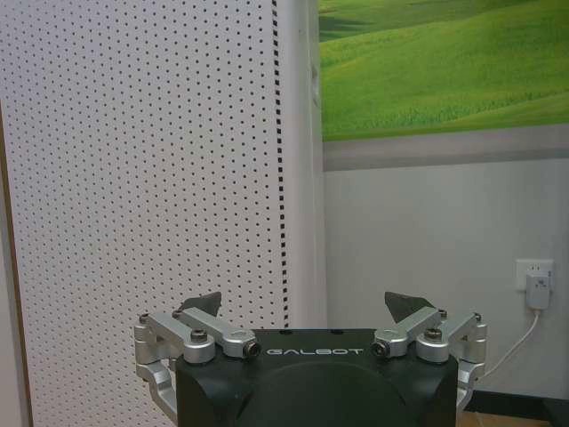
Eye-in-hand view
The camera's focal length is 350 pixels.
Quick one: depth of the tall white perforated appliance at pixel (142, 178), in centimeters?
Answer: 56.2 cm
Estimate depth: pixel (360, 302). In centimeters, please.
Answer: 102.4 cm
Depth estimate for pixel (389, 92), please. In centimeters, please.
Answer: 94.3 cm
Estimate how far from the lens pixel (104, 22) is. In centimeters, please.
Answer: 55.0 cm
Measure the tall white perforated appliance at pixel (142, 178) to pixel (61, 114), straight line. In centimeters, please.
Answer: 18.8 cm
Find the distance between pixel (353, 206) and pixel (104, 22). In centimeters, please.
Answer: 71.5 cm
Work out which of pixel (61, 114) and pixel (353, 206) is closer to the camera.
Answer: pixel (61, 114)
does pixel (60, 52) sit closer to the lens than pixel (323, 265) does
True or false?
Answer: true
